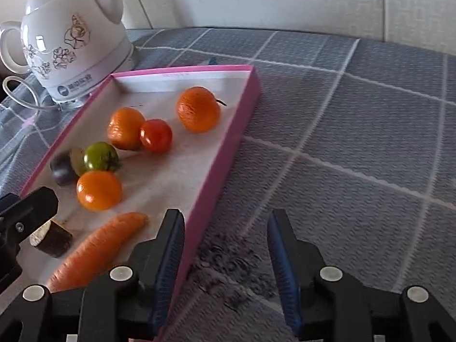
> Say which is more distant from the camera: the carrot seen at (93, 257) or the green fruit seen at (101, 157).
The green fruit
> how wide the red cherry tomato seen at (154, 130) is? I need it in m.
0.028 meters
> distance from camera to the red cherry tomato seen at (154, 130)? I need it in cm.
25.0 centimeters
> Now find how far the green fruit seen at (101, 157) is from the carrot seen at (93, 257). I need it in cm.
9.2 centimeters
